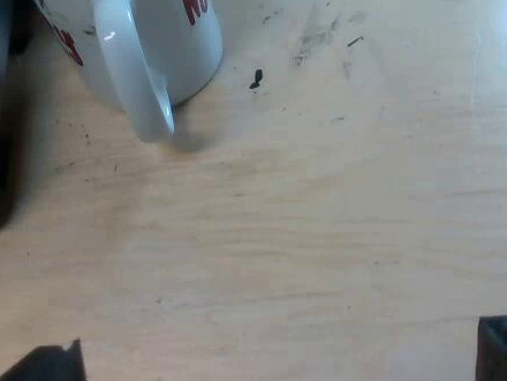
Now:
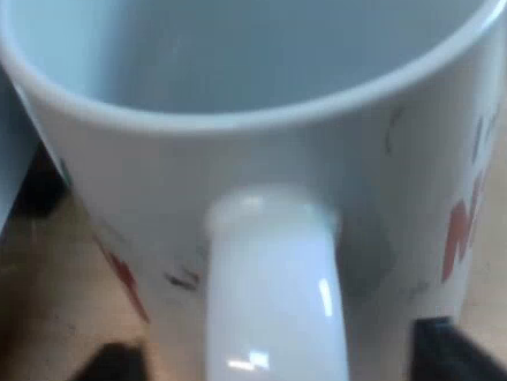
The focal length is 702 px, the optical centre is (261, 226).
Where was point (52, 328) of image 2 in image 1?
[41, 98]
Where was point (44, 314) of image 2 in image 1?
[36, 93]
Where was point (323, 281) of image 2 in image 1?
[126, 8]
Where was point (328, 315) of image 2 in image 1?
[129, 16]
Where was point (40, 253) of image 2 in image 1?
[26, 69]
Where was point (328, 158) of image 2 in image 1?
out of view
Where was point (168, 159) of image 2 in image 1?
out of view
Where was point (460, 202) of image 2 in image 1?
out of view
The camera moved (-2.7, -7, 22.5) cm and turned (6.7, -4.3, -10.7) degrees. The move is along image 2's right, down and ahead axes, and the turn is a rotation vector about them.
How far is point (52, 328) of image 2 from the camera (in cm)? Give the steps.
In image 1: (41, 98)
Lens distortion: small
Without the rotation = (41, 98) rotated by (-6.7, 4.3, 10.7) degrees = (119, 150)
Disparity in y = 150 - 328 = -178 px
Pixels from centre = 150 - 226 = -76 px
Depth = (focal length * move down - pixels from centre * move ahead) / disparity = (702 * (-7) - (-76) * 22.5) / (-178) = (-4914 - (-1710)) / (-178) = -3204 / (-178) = 18.0 cm
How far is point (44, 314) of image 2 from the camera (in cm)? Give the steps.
In image 1: (36, 93)
Lens distortion: small
Without the rotation = (36, 93) rotated by (-6.7, 4.3, 10.7) degrees = (116, 145)
Disparity in y = 145 - 314 = -169 px
Pixels from centre = 145 - 226 = -81 px
Depth = (focal length * move down - pixels from centre * move ahead) / disparity = (702 * (-7) - (-81) * 22.5) / (-169) = (-4914 - (-1822.5)) / (-169) = -3091.5 / (-169) = 18.3 cm
